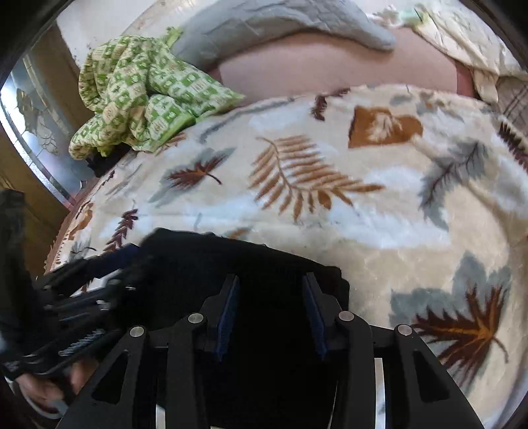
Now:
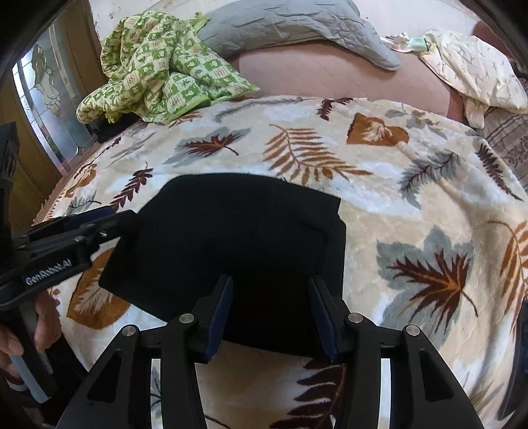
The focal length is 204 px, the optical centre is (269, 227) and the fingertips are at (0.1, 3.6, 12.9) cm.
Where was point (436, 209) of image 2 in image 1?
[466, 226]
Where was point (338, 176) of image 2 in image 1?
[338, 201]
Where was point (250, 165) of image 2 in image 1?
[233, 197]
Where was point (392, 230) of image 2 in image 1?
[412, 270]
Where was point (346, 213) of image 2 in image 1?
[350, 258]
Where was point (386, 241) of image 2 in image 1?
[404, 290]
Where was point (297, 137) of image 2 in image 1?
[287, 150]
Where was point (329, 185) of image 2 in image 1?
[326, 218]
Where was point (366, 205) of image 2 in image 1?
[378, 238]
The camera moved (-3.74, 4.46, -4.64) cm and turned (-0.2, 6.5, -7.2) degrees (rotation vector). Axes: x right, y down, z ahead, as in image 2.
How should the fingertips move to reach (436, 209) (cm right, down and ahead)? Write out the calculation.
Match in image 1: (466, 226)
Lens distortion: too large to triangulate
Estimated depth: about 19.3 cm
Right of the camera: about 21.2 cm
Down from the camera: about -2.3 cm
From the fingertips = (right, down, depth) - fingertips = (21.2, -2.3, 19.3) - (0.1, 3.6, 12.9) = (21.1, -5.9, 6.4) cm
Is that point where the fingertips would close? no
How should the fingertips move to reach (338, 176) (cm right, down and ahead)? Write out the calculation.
Match in image 1: (338, 201)
Lens distortion: too large to triangulate
Estimated depth: about 23.1 cm
Right of the camera: about 8.4 cm
Down from the camera: about -6.2 cm
From the fingertips = (right, down, depth) - fingertips = (8.4, -6.2, 23.1) - (0.1, 3.6, 12.9) = (8.3, -9.8, 10.2) cm
Is that point where the fingertips would close? no
